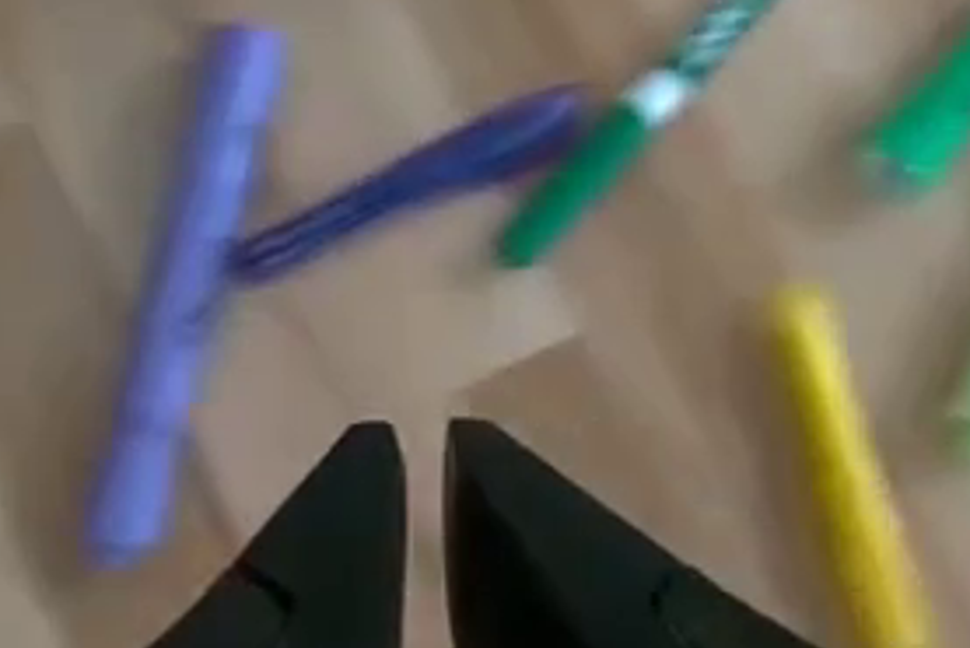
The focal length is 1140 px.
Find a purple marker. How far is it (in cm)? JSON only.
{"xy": [243, 71], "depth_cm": 25.9}
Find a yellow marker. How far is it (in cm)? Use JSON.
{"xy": [880, 579], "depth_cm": 24.2}
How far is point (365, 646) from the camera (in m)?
0.07
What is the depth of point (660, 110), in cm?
26.4
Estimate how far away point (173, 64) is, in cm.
27.6
